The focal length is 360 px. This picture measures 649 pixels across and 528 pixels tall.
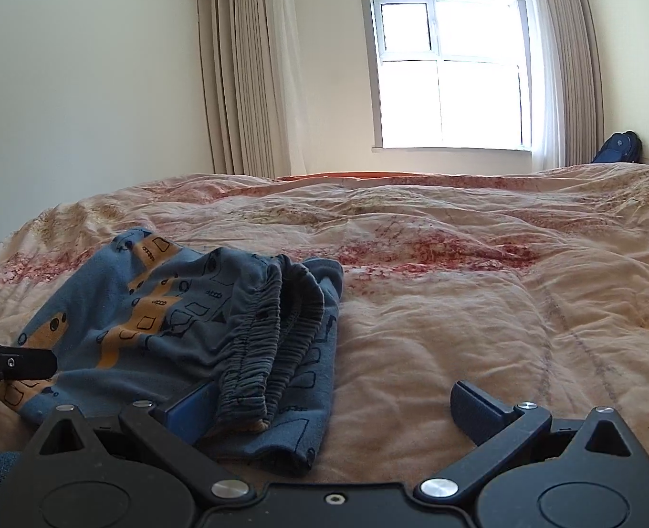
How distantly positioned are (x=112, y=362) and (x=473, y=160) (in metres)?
2.81

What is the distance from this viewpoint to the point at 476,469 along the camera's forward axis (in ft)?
0.19

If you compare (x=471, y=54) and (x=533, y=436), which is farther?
(x=471, y=54)

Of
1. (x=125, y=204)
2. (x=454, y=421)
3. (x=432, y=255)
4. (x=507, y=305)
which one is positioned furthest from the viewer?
(x=125, y=204)

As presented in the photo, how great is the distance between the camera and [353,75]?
251.3cm

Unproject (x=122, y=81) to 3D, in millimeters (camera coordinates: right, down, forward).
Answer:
(-1238, -1157, 1738)

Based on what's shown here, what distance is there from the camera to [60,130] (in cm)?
134.7

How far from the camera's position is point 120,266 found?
0.811ft

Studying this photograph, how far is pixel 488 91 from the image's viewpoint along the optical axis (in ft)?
9.43

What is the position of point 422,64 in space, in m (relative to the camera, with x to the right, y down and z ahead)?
(0.903, -1.923, 2.931)

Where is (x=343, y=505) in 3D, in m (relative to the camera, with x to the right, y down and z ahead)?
(0.003, 0.040, 0.050)

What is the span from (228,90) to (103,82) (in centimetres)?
117.8

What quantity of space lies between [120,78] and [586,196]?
2.33 m

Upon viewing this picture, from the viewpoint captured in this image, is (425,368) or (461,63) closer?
(425,368)

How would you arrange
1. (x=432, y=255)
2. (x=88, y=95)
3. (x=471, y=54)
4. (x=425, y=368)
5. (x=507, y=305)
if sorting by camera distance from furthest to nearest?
(x=471, y=54) > (x=88, y=95) > (x=432, y=255) > (x=507, y=305) > (x=425, y=368)

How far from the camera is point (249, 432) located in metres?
0.13

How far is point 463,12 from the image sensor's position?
263.8cm

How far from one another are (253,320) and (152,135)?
93.90 inches

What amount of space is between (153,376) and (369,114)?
9.051 ft

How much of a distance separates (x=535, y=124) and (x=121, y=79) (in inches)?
115.56

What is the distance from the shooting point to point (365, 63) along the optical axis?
246.4cm

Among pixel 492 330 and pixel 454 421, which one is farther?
pixel 492 330

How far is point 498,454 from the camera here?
6.2 cm
